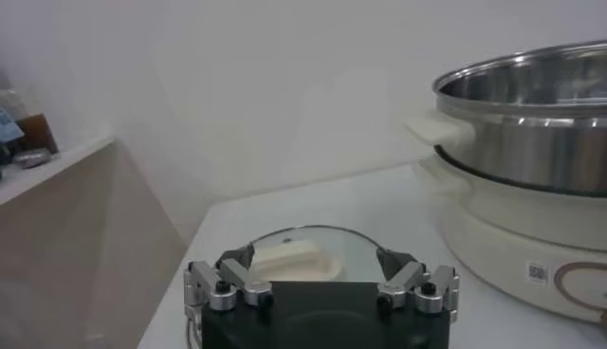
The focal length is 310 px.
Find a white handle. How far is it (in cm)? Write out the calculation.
Location: (434, 127)
Opposite edges: (406, 128), (472, 128)
Size in the image = 472 - 406 = 66 px
Physical size: about 6.8 cm
Depth = focal length * physical size / size in the image = 310 * 6.8 / 66 = 31.9 cm
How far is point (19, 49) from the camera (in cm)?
61.2
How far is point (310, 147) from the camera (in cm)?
67.6
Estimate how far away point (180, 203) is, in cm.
73.2
